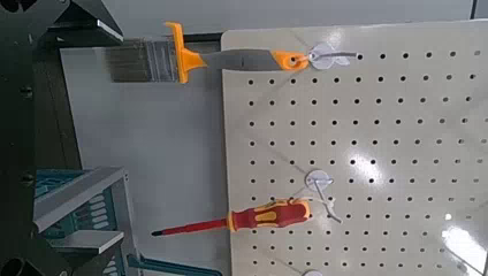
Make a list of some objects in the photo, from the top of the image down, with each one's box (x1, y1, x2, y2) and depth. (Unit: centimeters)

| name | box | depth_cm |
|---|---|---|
| white pegboard | [222, 21, 488, 276] | 34.4 |
| orange and gray paintbrush | [106, 22, 356, 83] | 27.8 |
| teal plastic basket | [35, 170, 125, 276] | 31.3 |
| red and yellow screwdriver | [152, 199, 310, 236] | 29.0 |

